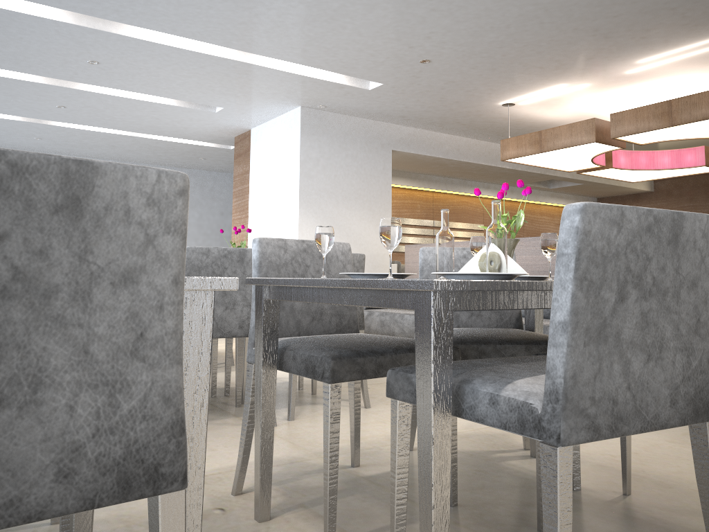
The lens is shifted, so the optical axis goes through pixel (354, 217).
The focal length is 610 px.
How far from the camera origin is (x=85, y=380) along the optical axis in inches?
26.2

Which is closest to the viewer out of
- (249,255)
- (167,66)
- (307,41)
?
(249,255)

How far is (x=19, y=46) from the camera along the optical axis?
5026 mm

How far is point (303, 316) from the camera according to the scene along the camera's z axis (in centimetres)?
193

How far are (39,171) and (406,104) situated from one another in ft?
20.0

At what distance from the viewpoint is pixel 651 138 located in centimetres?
546

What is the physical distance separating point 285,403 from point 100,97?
15.1 feet

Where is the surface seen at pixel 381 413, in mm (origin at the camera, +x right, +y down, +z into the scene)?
(129, 928, 2897)

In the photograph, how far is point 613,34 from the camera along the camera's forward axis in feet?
15.3

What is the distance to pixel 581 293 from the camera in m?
0.96

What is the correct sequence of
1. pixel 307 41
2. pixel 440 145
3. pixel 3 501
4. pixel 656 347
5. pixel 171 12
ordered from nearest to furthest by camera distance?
1. pixel 3 501
2. pixel 656 347
3. pixel 171 12
4. pixel 307 41
5. pixel 440 145

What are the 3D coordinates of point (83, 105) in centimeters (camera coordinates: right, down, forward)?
(-299, -123, 674)

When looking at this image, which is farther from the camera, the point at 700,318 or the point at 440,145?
the point at 440,145

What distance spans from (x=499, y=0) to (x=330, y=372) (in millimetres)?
3360

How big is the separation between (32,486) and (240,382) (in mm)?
2465

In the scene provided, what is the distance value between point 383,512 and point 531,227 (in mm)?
9411

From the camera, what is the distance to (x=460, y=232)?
9598 mm

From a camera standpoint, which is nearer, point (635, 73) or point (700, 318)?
point (700, 318)

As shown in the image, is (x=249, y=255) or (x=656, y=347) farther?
(x=249, y=255)

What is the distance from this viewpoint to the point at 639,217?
1.02m

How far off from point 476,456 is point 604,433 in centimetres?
134

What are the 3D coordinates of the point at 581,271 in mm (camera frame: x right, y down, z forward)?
(358, 84, 962)

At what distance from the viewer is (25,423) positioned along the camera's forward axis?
627 mm
